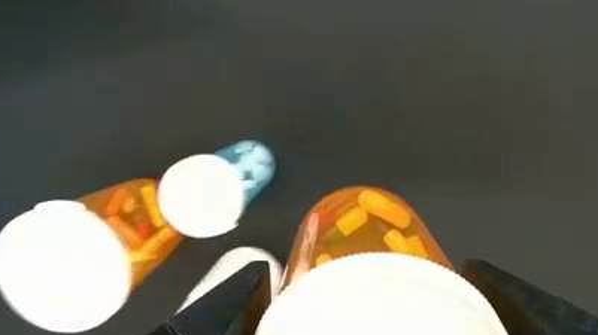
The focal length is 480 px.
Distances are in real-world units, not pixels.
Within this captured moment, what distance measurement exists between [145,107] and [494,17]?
154 mm

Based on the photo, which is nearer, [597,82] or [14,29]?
[597,82]

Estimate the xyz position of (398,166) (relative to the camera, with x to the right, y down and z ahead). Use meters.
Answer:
(0.044, 0.000, 0.212)

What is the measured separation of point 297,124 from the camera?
216mm

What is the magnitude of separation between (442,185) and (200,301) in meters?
0.15

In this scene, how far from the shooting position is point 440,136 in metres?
0.21

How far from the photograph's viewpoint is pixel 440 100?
0.666 feet

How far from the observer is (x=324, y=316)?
7.3cm

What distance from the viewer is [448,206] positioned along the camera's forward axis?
0.21 m

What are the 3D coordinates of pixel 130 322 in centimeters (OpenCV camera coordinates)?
(-8.7, 8.1, 25.3)

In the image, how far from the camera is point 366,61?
0.21m

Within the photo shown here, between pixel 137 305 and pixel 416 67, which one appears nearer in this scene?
pixel 416 67

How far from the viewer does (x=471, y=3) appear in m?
0.19

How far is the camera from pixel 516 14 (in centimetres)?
19.1

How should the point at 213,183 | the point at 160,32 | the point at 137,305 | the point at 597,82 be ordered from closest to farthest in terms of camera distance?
the point at 213,183, the point at 597,82, the point at 160,32, the point at 137,305

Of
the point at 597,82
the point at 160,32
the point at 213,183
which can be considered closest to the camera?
the point at 213,183

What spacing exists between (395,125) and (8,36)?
17.8 centimetres

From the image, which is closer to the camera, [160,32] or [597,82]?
[597,82]

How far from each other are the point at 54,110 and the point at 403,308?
0.700 feet

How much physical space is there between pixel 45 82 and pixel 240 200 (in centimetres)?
13.0

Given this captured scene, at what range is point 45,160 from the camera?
242 mm

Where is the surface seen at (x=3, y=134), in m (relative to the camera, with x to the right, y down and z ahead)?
(-0.140, -0.015, 0.243)

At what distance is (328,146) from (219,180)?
6.8 cm
